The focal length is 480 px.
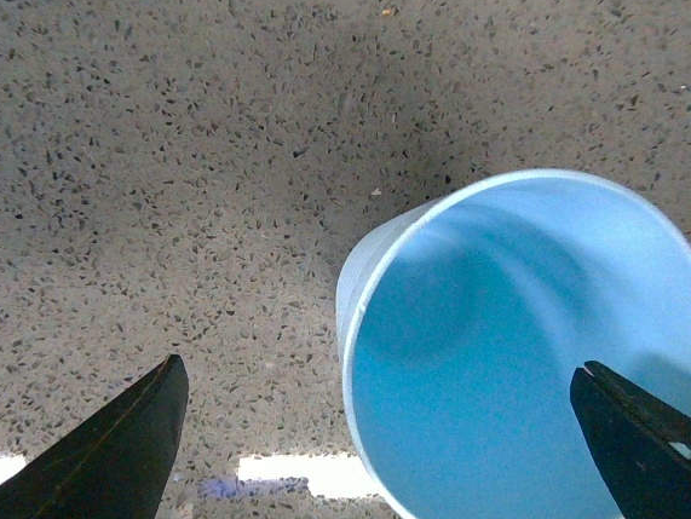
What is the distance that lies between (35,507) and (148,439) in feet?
0.08

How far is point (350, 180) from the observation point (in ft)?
0.55

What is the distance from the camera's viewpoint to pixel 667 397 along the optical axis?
0.10 metres

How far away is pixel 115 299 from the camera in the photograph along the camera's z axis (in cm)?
15.7

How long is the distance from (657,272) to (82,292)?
160 mm

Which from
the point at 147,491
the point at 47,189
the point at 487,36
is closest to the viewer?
the point at 147,491

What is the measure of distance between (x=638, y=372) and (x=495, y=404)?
0.135 ft

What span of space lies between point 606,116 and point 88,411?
0.21 m

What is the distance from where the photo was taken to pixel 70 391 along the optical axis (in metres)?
0.16

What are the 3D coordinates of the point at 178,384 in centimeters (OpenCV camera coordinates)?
(-3.4, 2.5, 9.6)

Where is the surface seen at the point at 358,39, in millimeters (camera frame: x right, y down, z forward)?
(4, -74, 164)

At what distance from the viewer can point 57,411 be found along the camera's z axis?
156mm

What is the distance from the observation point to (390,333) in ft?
0.57

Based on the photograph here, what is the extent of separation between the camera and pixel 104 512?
0.07 m

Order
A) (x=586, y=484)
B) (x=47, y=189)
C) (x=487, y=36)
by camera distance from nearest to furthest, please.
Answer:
(x=586, y=484)
(x=47, y=189)
(x=487, y=36)

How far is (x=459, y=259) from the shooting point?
173 mm

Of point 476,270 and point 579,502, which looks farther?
point 476,270

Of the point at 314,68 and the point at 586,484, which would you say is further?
the point at 314,68

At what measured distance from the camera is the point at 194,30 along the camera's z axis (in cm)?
15.5

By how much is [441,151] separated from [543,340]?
0.239ft

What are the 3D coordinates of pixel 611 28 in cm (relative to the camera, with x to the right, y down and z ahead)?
(9.6, -8.4, 17.8)

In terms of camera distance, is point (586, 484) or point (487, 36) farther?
point (487, 36)
